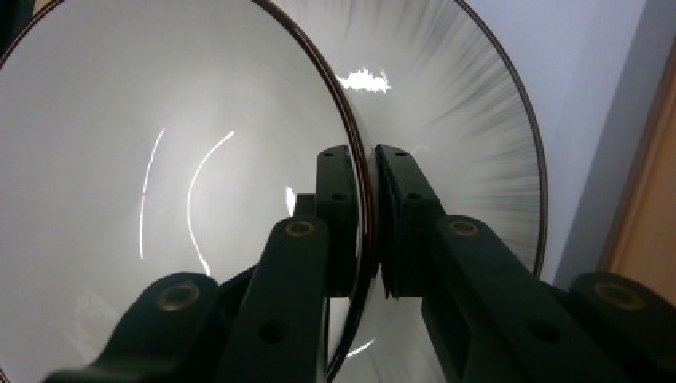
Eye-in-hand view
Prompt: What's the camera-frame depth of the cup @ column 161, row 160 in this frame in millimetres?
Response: 163

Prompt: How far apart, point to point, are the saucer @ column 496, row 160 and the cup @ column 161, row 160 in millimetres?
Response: 146

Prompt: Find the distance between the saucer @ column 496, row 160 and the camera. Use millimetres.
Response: 125

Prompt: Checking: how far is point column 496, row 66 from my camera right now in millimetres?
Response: 124

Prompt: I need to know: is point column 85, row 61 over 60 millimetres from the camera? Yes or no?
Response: Yes

